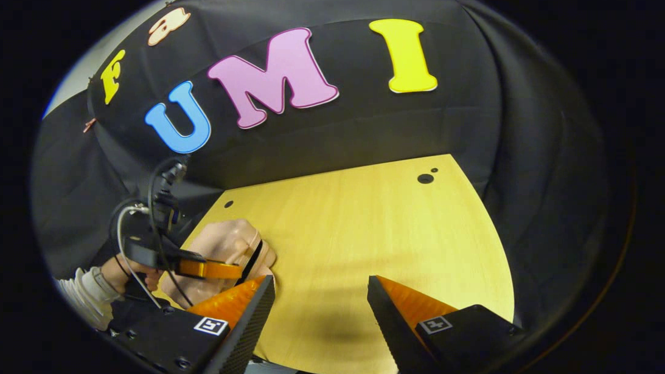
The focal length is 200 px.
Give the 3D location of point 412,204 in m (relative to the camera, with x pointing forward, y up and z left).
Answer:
(0.540, -0.057, -0.236)

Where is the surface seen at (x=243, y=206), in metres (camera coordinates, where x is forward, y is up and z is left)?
(0.809, -0.098, 0.399)

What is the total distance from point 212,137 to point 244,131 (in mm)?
153

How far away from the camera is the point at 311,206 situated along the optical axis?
67.4cm

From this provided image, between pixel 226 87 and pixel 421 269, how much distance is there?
0.813 meters

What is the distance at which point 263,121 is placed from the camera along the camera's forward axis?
607 millimetres

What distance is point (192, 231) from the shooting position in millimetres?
792

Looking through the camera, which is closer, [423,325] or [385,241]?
[423,325]

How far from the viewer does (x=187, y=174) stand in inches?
31.36

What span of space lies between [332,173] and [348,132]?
8.76 inches

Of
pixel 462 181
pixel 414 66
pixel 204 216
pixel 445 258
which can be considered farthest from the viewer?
pixel 204 216

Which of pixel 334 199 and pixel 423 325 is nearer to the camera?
pixel 423 325

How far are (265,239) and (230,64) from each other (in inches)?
26.81

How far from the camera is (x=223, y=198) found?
930 millimetres

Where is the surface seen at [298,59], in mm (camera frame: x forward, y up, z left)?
(452, 429, 89)

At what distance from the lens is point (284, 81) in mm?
504

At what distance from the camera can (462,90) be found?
482 mm

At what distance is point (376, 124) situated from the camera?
615 millimetres

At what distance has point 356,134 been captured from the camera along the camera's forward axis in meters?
0.648

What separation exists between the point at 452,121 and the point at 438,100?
10.7cm

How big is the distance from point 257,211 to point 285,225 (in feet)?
0.640

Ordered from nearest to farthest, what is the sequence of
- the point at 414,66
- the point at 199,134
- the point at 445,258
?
the point at 445,258 < the point at 414,66 < the point at 199,134
